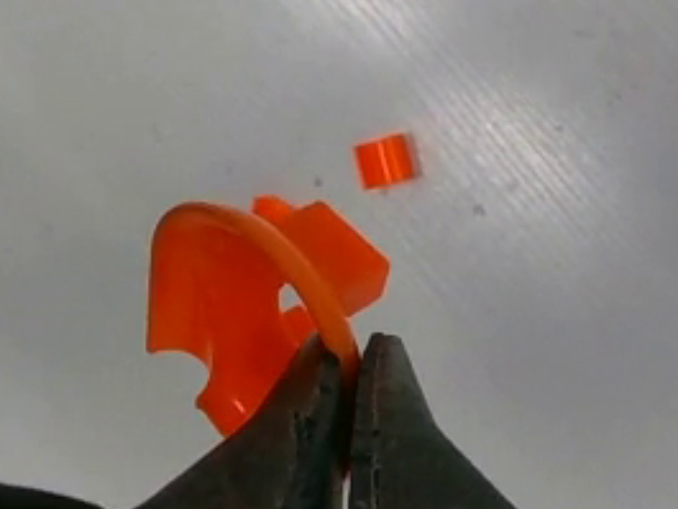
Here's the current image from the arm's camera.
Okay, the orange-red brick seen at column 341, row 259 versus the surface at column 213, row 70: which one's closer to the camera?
orange-red brick seen at column 341, row 259
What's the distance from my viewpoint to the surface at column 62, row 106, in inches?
16.6
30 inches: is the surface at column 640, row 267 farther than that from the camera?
no
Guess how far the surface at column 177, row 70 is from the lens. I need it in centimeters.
38.6
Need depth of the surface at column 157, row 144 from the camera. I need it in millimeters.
399
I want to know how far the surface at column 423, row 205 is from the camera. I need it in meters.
0.340
